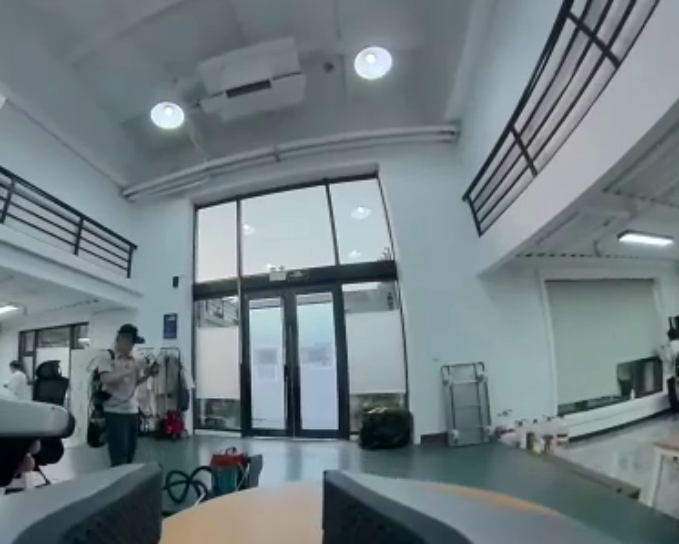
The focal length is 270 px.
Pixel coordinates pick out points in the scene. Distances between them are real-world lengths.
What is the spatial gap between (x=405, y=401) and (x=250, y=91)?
450.4cm

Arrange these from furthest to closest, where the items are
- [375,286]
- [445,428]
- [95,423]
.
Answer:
[375,286] → [445,428] → [95,423]

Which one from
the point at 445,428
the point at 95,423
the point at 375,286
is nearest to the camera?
the point at 95,423

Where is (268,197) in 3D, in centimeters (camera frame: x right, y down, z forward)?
(-117.3, -133.3, 476.1)

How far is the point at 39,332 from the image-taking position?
376.1 cm

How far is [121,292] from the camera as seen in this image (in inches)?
137.74

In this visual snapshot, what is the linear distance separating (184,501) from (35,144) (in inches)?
186.51

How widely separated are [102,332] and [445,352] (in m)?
5.650

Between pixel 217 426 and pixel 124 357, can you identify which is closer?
pixel 124 357

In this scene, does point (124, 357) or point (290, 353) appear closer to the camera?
point (124, 357)

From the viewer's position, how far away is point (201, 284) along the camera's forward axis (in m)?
4.145

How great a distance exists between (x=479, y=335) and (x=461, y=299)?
543 millimetres

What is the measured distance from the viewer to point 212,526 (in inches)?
14.57

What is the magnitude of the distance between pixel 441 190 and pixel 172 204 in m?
4.518

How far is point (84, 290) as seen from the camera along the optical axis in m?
2.735

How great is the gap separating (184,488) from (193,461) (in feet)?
2.696

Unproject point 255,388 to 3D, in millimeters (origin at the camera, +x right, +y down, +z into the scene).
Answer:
(-1178, 1714, 3681)

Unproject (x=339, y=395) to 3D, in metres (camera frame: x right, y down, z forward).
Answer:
(0.070, 1.728, 3.716)

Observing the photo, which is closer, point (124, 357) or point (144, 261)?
point (124, 357)

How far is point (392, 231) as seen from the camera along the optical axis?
437.6 cm

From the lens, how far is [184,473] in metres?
1.524

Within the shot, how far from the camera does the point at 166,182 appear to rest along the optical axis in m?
4.200

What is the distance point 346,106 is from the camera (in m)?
4.741
